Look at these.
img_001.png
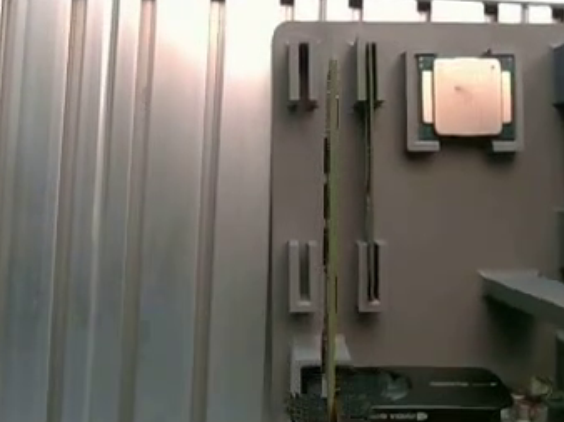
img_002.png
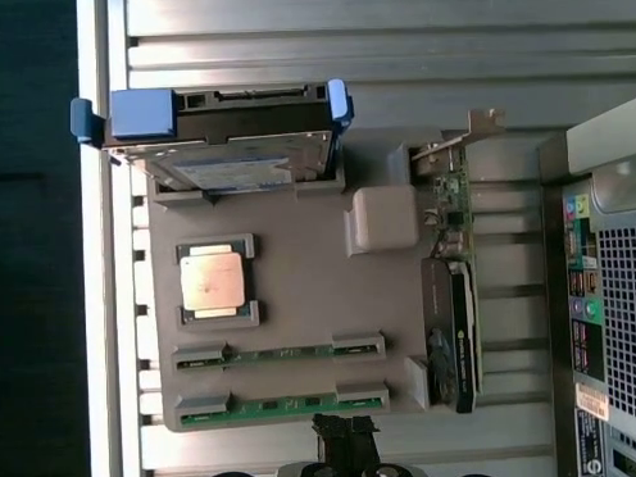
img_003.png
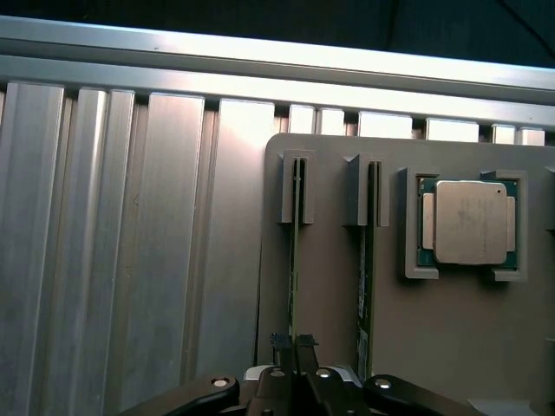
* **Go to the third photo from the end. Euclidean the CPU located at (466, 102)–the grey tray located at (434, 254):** 8.5 centimetres
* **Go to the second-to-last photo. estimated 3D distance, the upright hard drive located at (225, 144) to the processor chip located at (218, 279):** 14.8 centimetres
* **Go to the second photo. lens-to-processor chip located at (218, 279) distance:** 34.8 centimetres
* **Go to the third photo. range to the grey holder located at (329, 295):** 18.1 centimetres
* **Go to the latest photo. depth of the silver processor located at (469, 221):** 17.2 centimetres
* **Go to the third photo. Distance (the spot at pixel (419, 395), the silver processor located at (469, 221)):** 11.5 centimetres
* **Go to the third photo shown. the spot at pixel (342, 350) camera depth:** 17.9 centimetres
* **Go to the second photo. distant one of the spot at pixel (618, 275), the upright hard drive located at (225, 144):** the spot at pixel (618, 275)
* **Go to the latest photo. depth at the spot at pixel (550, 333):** 18.5 centimetres
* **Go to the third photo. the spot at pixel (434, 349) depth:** 18.1 centimetres
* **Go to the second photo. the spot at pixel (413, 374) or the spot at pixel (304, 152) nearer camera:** the spot at pixel (304, 152)
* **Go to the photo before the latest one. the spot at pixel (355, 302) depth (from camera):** 36.3 centimetres
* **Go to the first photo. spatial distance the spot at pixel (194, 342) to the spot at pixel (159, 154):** 10.7 centimetres
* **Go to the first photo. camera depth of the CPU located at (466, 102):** 35.0 centimetres
